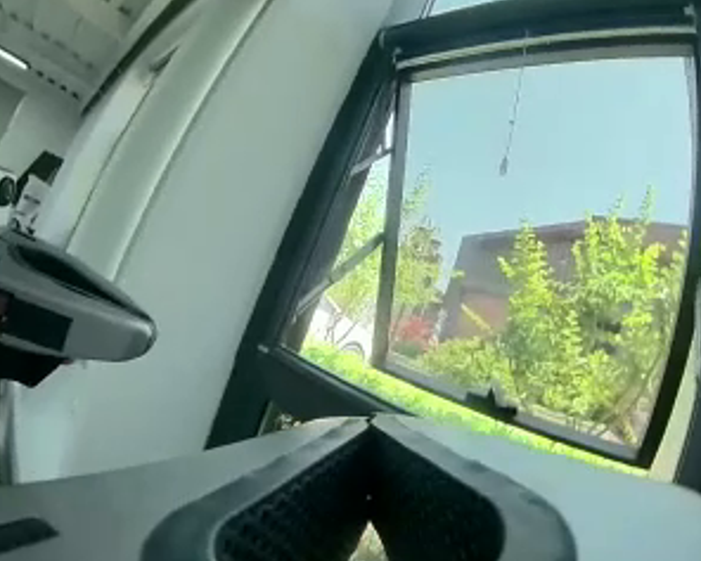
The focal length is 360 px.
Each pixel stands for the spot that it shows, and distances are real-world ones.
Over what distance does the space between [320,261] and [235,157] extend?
0.28 meters

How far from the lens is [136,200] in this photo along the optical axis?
1.30 metres

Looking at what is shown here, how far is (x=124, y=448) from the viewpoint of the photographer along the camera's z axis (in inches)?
22.26

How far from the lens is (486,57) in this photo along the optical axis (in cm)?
68.8

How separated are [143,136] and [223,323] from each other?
1.04 metres

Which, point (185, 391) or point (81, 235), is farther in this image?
point (81, 235)

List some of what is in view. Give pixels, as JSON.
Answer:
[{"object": "cord", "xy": [503, 164]}]

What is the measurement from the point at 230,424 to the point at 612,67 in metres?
1.08

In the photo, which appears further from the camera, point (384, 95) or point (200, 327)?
point (384, 95)

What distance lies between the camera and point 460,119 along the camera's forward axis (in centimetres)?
78.2

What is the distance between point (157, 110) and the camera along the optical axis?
1261 millimetres

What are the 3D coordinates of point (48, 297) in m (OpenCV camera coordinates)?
(-0.134, 0.010, 0.137)

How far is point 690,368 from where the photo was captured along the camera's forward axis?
1.525 ft

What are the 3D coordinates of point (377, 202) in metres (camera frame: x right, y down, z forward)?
(0.067, -0.195, 0.882)

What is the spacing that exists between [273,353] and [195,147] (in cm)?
40.5

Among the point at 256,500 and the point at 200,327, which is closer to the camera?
the point at 256,500

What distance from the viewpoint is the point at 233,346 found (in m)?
0.69

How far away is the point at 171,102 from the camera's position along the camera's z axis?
129.1cm
